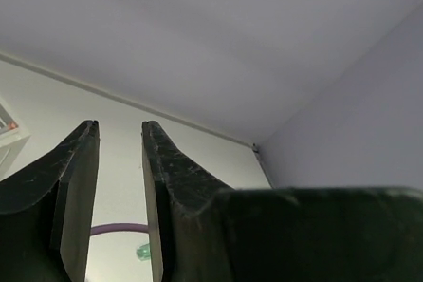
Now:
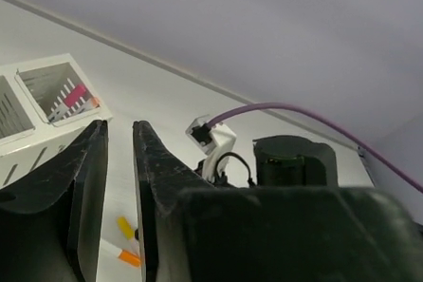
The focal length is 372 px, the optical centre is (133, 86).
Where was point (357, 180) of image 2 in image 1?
[253, 174]
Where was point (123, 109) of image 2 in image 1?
[42, 128]
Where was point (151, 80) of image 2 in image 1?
[68, 99]
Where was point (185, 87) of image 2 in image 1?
[100, 104]
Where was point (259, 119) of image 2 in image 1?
[168, 127]
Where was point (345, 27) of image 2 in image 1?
[231, 44]
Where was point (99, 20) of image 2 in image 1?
[15, 46]
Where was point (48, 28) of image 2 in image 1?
out of view
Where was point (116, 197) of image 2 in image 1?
hidden
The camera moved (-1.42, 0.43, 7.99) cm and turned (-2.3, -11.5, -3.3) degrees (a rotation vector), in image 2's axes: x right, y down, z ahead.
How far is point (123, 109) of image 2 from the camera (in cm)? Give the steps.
In image 1: (42, 128)
Lens distortion: small
With the camera's turn undone = (42, 128) rotated by (2.3, 11.5, 3.3) degrees = (117, 109)
Shift in x = 117 − 123 = -6 px, too small to triangulate
Estimated depth ≈ 65.5 cm
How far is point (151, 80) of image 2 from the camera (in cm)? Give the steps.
In image 1: (68, 99)
Lens distortion: small
With the camera's turn undone = (68, 99) rotated by (2.3, 11.5, 3.3) degrees = (143, 82)
Shift in x = 143 − 151 = -8 px, too small to triangulate
Estimated depth ≈ 74.9 cm
